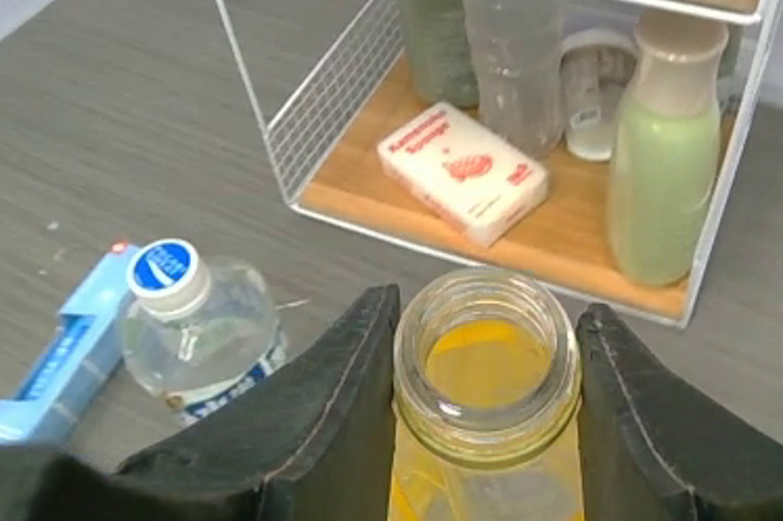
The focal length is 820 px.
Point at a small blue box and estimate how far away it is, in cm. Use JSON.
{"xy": [78, 360], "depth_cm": 50.5}
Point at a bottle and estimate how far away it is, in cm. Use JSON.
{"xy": [199, 325], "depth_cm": 35.1}
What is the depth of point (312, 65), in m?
0.719
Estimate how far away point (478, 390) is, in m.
0.142
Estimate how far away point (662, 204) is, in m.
0.485
